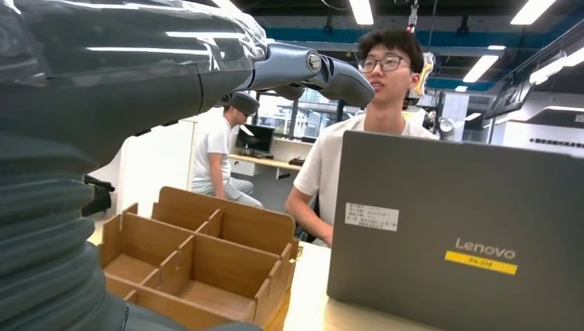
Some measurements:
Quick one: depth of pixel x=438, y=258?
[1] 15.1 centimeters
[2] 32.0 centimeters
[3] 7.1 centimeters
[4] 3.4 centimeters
[2]

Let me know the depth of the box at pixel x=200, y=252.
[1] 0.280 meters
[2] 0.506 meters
[1]

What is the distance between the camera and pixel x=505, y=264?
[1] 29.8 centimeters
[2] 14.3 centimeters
[1]

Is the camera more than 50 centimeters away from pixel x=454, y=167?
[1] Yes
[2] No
[2]

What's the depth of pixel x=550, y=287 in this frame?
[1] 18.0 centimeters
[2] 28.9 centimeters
[2]

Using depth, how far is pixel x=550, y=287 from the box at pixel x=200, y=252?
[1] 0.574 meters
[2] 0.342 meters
[2]

